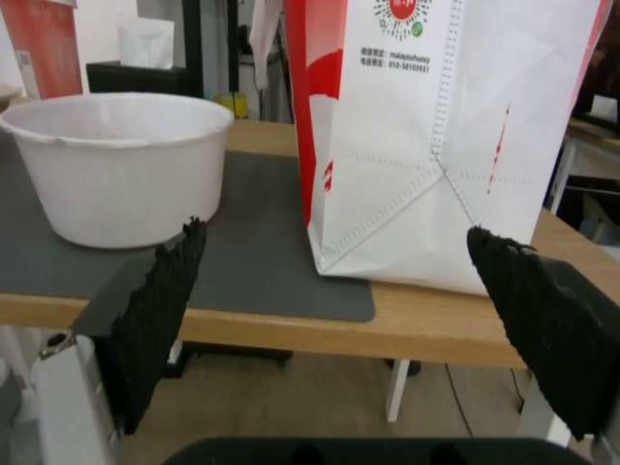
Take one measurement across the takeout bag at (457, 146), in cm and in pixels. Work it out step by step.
Physical size ≈ 24.2 cm
Opposite edges: (298, 146), (560, 146)
Apparent size = 560 − 298 = 262 px
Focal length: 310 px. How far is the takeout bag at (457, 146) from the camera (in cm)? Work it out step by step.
Depth = focal length × physical size / apparent size = 310 × 24.2 / 262 = 28.6 cm
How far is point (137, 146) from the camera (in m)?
0.28
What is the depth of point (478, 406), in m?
1.37
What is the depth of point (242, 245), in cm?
36.4
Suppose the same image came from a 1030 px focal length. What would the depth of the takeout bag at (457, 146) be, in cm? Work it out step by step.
Depth = focal length × physical size / apparent size = 1030 × 24.2 / 262 = 95.1 cm
